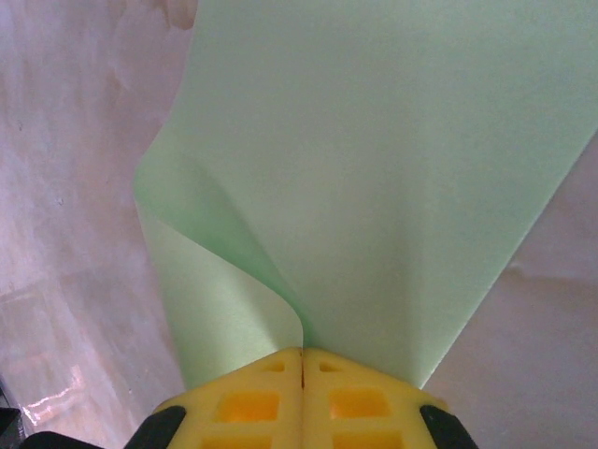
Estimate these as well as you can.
From this vantage point, how far off is the surface at [341, 434]?
=> 2.3 inches or so.
How far do you reckon the paper seen at [392, 169] is from the surface at [351, 186]?
=> Around 0.4 inches.
For this image, is the paper seen at [392, 169] less than 6.3 inches away from the camera? (Y/N)
=> Y
Is the surface at [28, 250] located more distant from the camera compared to the surface at [502, 397]? (Y/N)
=> Y
camera to the surface at [200, 397] distance pls
=> I'd say 2.6 inches.
